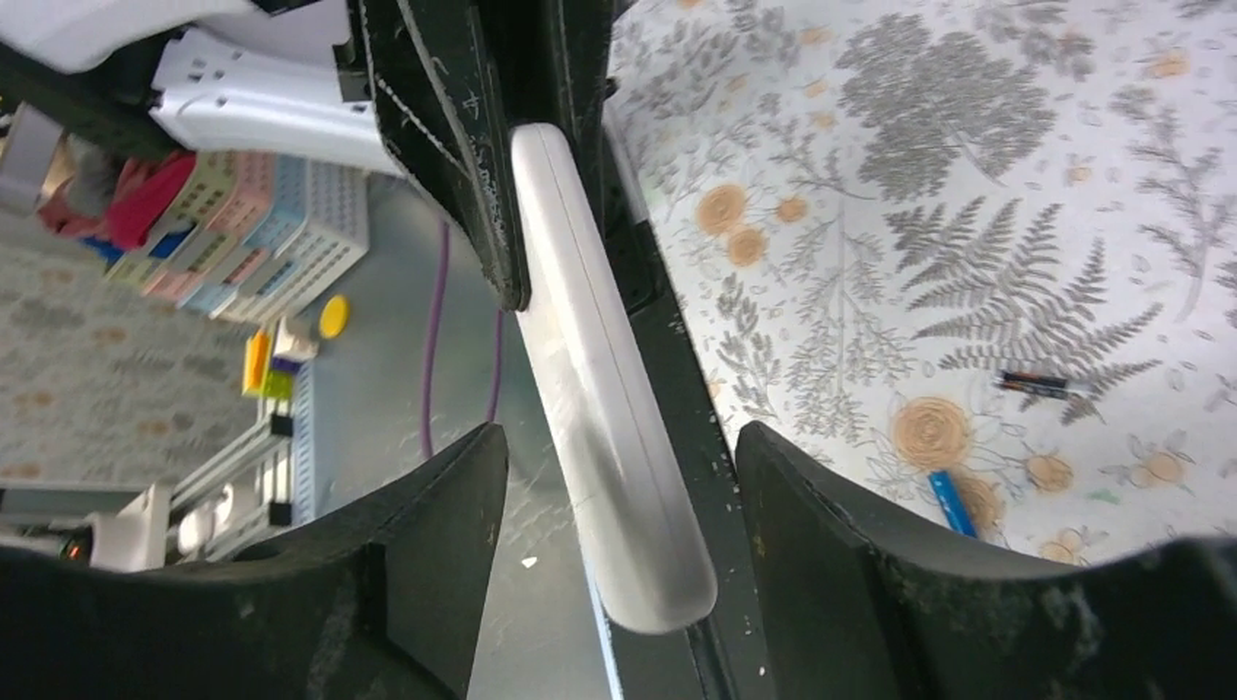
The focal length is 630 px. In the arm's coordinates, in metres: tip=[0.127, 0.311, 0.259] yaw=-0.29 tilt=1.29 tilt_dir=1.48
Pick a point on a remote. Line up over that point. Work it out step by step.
Remote: at (598, 423)
Where the gripper would land: (621, 434)
Error right in the picture ≈ -0.001 m
Error up in the picture ≈ 0.001 m
Picture right, in the arm's axes = (cos(yaw), sin(yaw)) = (cos(-0.29), sin(-0.29)) = (0.958, -0.286)
Picture up, in the arm's axes = (-sin(yaw), cos(yaw)) = (0.286, 0.958)
Move = error right × picture right + error up × picture up = -0.001 × (0.958, -0.286) + 0.001 × (0.286, 0.958) = (-0.001, 0.001) m
New position = tip + move = (0.127, 0.311) + (-0.001, 0.001) = (0.126, 0.312) m
Distance to move = √((-0.001)² + 0.001²) = 0.001 m
Lined up before the move (within 0.02 m)? 0.001 < 0.02, so yes
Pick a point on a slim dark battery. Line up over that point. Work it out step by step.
Slim dark battery: at (1032, 379)
Where the gripper would land: (621, 434)
Error right in the picture ≈ 0.078 m
Error up in the picture ≈ 0.063 m
Picture right, in the arm's axes = (cos(yaw), sin(yaw)) = (cos(-0.29), sin(-0.29)) = (0.958, -0.286)
Picture up, in the arm's axes = (-sin(yaw), cos(yaw)) = (0.286, 0.958)
Move = error right × picture right + error up × picture up = 0.078 × (0.958, -0.286) + 0.063 × (0.286, 0.958) = (0.093, 0.038) m
New position = tip + move = (0.127, 0.311) + (0.093, 0.038) = (0.220, 0.349) m
Distance to move = √(0.093² + 0.038²) = 0.100 m
Lined up before the move (within 0.02 m)? 0.100 ≥ 0.02, so no
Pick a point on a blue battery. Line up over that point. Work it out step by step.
Blue battery: at (951, 502)
Where the gripper would land: (621, 434)
Error right in the picture ≈ 0.031 m
Error up in the picture ≈ 0.007 m (measured parallel to the ground, though from here the point appears below the landing spot)
Picture right, in the arm's axes = (cos(yaw), sin(yaw)) = (cos(-0.29), sin(-0.29)) = (0.958, -0.286)
Picture up, in the arm's axes = (-sin(yaw), cos(yaw)) = (0.286, 0.958)
Move = error right × picture right + error up × picture up = 0.031 × (0.958, -0.286) + 0.007 × (0.286, 0.958) = (0.032, -0.002) m
New position = tip + move = (0.127, 0.311) + (0.032, -0.002) = (0.159, 0.309) m
Distance to move = √(0.032² + (-0.002)²) = 0.032 m
Lined up before the move (within 0.02 m)? 0.032 ≥ 0.02, so no
